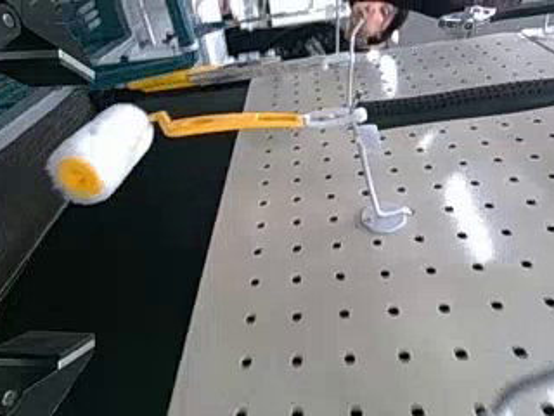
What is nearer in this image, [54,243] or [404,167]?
[404,167]

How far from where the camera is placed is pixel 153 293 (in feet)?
1.189

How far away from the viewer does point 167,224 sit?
43.5 cm

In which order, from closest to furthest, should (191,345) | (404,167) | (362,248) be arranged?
(191,345), (362,248), (404,167)

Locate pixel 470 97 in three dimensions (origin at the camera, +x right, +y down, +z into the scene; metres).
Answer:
(0.119, -0.068, 0.233)

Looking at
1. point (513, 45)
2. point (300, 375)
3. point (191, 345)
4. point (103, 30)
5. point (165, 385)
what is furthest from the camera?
point (513, 45)

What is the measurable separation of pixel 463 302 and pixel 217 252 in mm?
169

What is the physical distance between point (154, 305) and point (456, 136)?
32.8 centimetres

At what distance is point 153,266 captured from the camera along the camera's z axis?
391 mm

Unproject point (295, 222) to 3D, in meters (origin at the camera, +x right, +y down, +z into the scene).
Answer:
(0.014, 0.012, 0.302)

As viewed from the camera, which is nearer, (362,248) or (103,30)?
(362,248)

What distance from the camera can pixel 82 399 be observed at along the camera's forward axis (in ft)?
0.965

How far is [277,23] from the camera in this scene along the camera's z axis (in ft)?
1.705

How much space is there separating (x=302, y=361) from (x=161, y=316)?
0.575 ft

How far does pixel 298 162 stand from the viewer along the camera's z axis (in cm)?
36.7

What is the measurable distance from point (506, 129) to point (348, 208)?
18.5cm

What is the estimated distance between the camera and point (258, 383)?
202 millimetres

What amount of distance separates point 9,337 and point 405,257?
37.0 cm

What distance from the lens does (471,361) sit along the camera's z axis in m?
0.195

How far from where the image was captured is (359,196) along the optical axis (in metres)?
0.313

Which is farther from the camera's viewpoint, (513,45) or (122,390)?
(513,45)

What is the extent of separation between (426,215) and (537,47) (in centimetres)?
37.8

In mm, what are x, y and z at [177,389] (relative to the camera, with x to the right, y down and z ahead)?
(-55, 100, 206)
